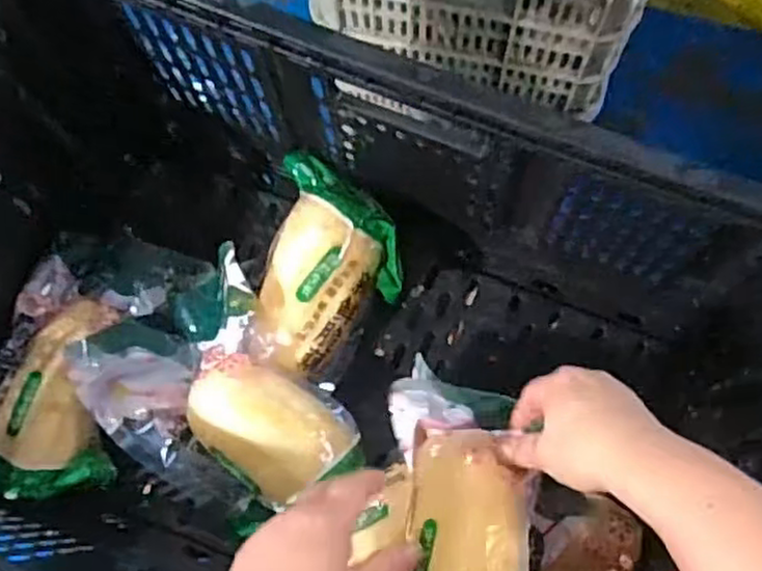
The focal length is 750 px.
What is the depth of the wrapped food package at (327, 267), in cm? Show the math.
Edge pixels: (347, 180), (309, 379)
Real size ≈ 16.7 cm
Apparent size = √((347 − 309)² + (379 − 180)²) = 203 px
Distance = focal length × real size / apparent size = 750 × 16.7 / 203 = 61.7 cm
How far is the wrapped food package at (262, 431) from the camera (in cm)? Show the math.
Edge pixels: (211, 354), (342, 473)
Real size ≈ 13.8 cm
Apparent size = √((342 − 211)² + (473 − 354)²) = 177 px
Distance = focal length × real size / apparent size = 750 × 13.8 / 177 = 58.5 cm
